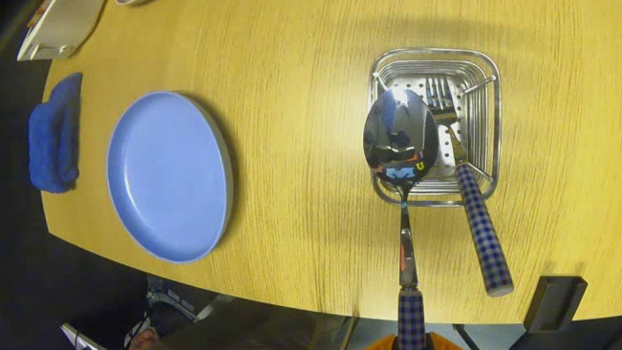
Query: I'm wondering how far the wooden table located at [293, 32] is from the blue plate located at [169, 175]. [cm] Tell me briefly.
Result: Close to 22.6 cm.
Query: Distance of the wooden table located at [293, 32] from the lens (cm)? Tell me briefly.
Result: 28.8 cm or so.
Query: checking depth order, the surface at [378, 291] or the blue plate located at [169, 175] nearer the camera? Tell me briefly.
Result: The closer one is the surface at [378, 291].
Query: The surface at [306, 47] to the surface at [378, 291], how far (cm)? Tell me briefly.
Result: I get 29.2 cm.
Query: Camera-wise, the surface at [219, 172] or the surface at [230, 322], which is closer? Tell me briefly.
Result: The surface at [219, 172], I think.
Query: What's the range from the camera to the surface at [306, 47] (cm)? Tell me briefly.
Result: Around 28.5 cm.
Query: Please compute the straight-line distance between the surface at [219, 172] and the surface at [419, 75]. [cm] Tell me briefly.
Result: Estimated: 22.4 cm.
